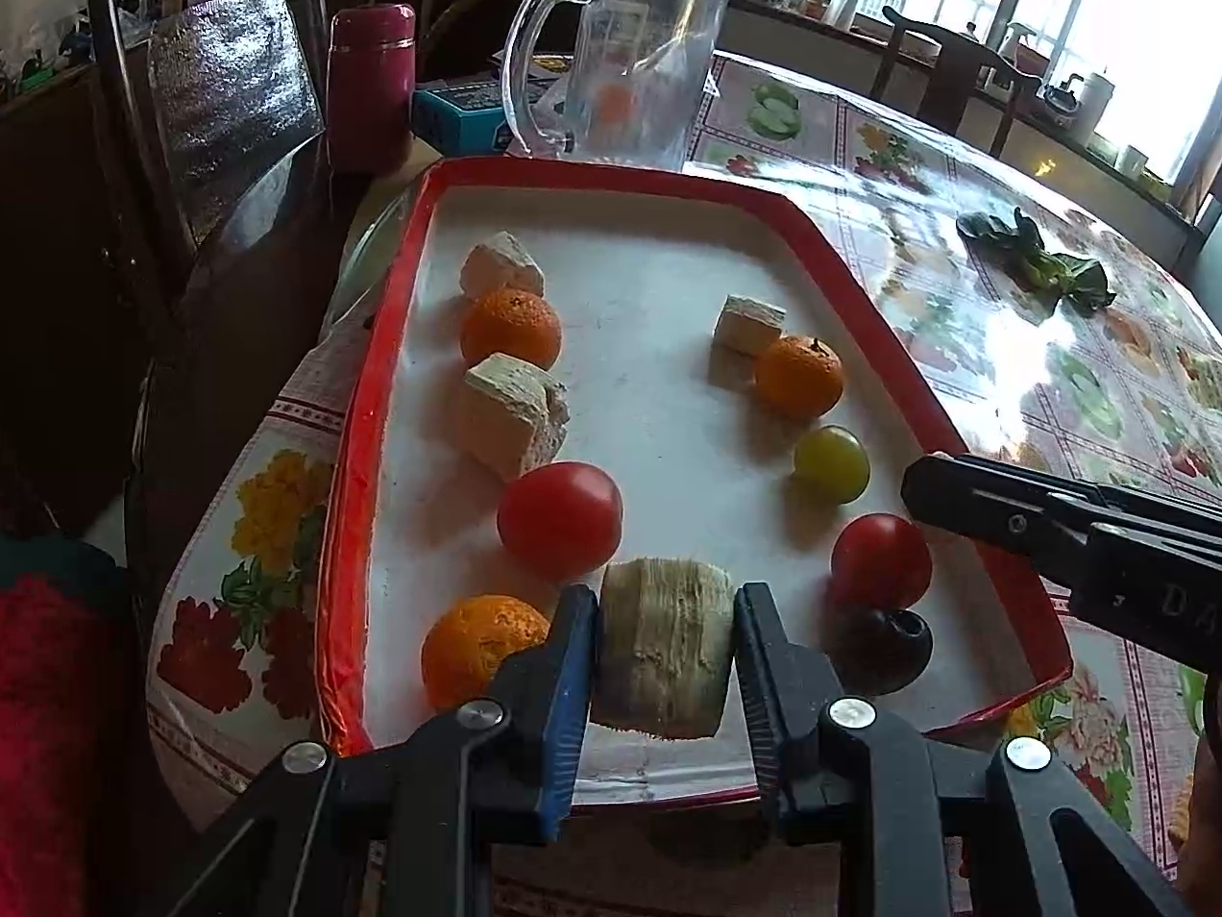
From the viewpoint of someone standing in front of the camera but facing away from the lens, on which side, left or right, does the green fruit at pixel (828, 458) sit relative to the pale chunk at pixel (513, 410)?
Right
Counting pixel columns from the left edge, does the green fruit at pixel (828, 458) sit in a higher-numbered column than the tomato at pixel (561, 514)?
Yes
